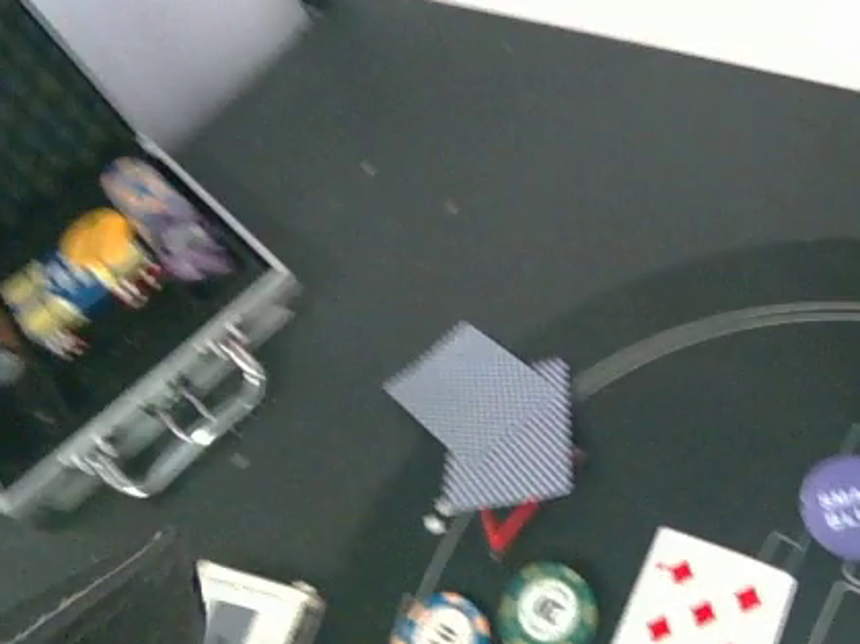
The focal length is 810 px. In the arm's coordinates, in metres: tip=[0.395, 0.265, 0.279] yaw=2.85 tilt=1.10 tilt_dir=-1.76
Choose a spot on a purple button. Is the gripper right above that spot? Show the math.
Purple button: pixel (858, 511)
Going straight down, the gripper lands: below the picture
Gap right in the picture ≈ 0.076 m
Gap up in the picture ≈ 0.107 m
Picture right, in the arm's axes = (cos(yaw), sin(yaw)) = (cos(2.85), sin(2.85)) = (-0.958, 0.287)
Picture up, in the arm's axes = (-sin(yaw), cos(yaw)) = (-0.287, -0.958)
Move = gap right · picture right + gap up · picture up = 0.076 · (-0.958, 0.287) + 0.107 · (-0.287, -0.958) = (-0.104, -0.081) m
New position = tip + move = (0.395, 0.265) + (-0.104, -0.081) = (0.291, 0.184) m
Distance to move = √((-0.104)² + (-0.081)²) = 0.132 m
Lined up (within 0.02 m)? 0.132 ≥ 0.02, so no
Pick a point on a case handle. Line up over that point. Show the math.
Case handle: pixel (99, 461)
Going straight down, the gripper lands: below the picture
Gap right in the picture ≈ -0.324 m
Gap up in the picture ≈ 0.164 m
Picture right, in the arm's axes = (cos(yaw), sin(yaw)) = (cos(2.85), sin(2.85)) = (-0.958, 0.287)
Picture up, in the arm's axes = (-sin(yaw), cos(yaw)) = (-0.287, -0.958)
Move = gap right · picture right + gap up · picture up = -0.324 · (-0.958, 0.287) + 0.164 · (-0.287, -0.958) = (0.263, -0.250) m
New position = tip + move = (0.395, 0.265) + (0.263, -0.250) = (0.658, 0.015) m
Distance to move = √(0.263² + (-0.250)²) = 0.363 m
Already lined up (within 0.02 m)? 0.363 ≥ 0.02, so no
